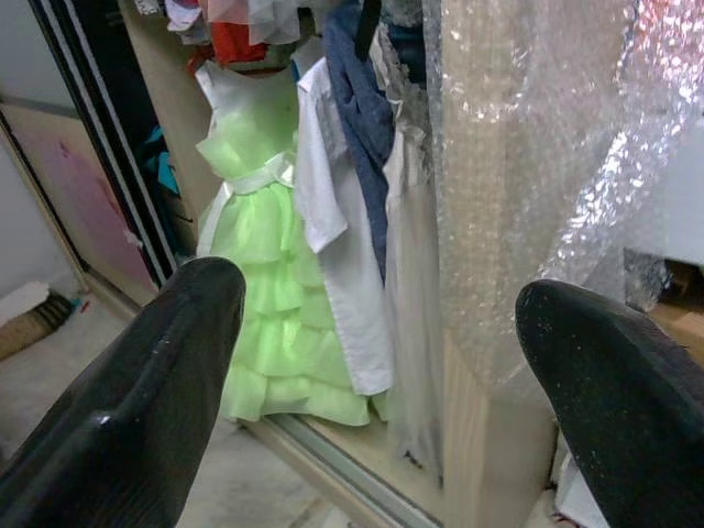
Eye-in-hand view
The distance from the camera to pixel (536, 215) is 29.6 cm.
The distance from the camera to pixel (509, 109) is 25.1 cm.
The distance from the camera to pixel (480, 347) is 35.4 cm.
The distance from the camera to pixel (633, 405) is 6.5 cm.
The distance from the camera to pixel (477, 404) is 39.5 cm.
The distance from the camera to pixel (114, 112) is 85.6 cm.
The distance from the camera to pixel (433, 46) is 25.9 cm.
